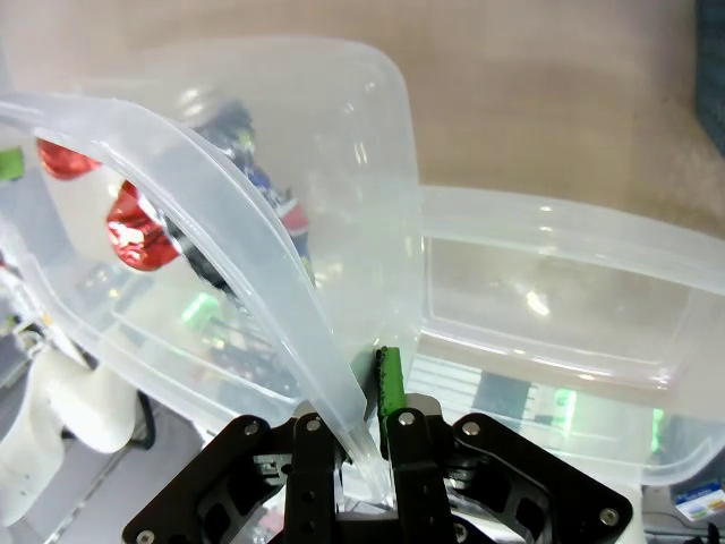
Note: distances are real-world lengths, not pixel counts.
* **spatial distance the spot at pixel (488, 183) to the spot at pixel (460, 358):** 7.7 inches
* **the spot at pixel (26, 413)/the spot at pixel (482, 270) closer to camera:** the spot at pixel (482, 270)
* **the spot at pixel (488, 183)-the spot at pixel (138, 417) closer to camera:** the spot at pixel (488, 183)
* **distance from camera to the spot at pixel (551, 36):** 8.1 inches
* **lens-to-spot at pixel (37, 376) distance:** 21.8 inches
* **the spot at pixel (460, 358) depth:** 16.1 inches
